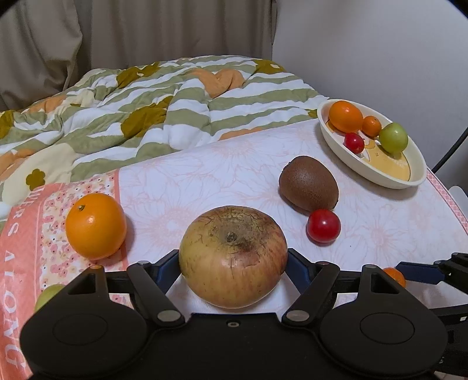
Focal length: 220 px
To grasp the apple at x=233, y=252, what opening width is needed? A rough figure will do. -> 6 cm
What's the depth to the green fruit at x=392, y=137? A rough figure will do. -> 26 cm
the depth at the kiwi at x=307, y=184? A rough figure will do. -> 19 cm
